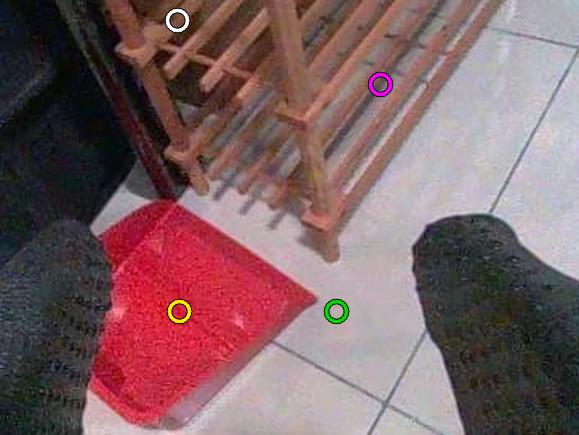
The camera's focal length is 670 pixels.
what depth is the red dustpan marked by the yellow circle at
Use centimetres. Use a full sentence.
From where the picture was taken, the red dustpan marked by the yellow circle is about 73.6 cm away.
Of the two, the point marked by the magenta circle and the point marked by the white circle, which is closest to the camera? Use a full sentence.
In the depth comparison of the point marked by the magenta circle and the point marked by the white circle, the closer one is the point marked by the white circle.
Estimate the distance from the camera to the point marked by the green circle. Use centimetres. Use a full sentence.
The estimated depth of the point marked by the green circle from the camera is 73.1 cm.
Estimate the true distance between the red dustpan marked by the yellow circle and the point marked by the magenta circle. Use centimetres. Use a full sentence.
The estimated distance from the point marked by the magenta circle to the red dustpan marked by the yellow circle is 37.9 cm.
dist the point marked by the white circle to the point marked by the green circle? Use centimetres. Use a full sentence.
A string stretched from the point marked by the white circle to the point marked by the green circle would measure 34.6 cm.
